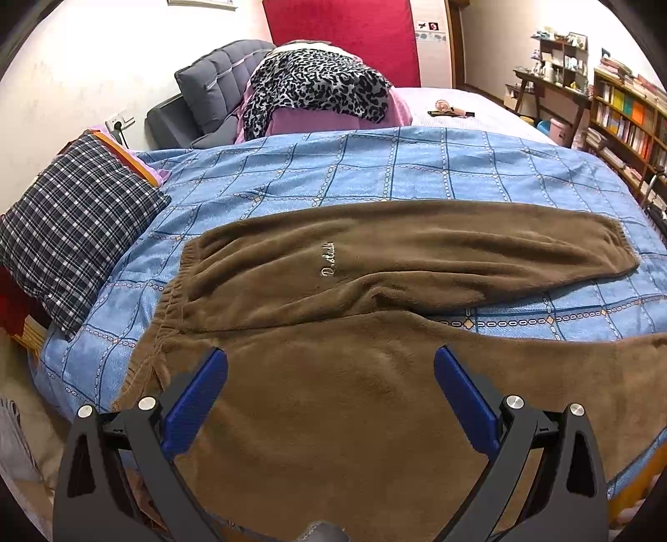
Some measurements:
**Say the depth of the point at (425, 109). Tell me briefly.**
It's roughly 136.2 cm from the lens.

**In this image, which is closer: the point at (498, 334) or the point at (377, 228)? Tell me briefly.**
It's the point at (498, 334).

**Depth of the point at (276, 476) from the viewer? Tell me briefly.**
17.8 cm.

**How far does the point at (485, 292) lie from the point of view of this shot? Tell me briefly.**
The depth is 27.7 cm.

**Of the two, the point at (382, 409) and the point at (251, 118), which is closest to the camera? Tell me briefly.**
the point at (382, 409)

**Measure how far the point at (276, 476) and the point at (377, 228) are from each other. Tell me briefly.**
approx 36.0 cm

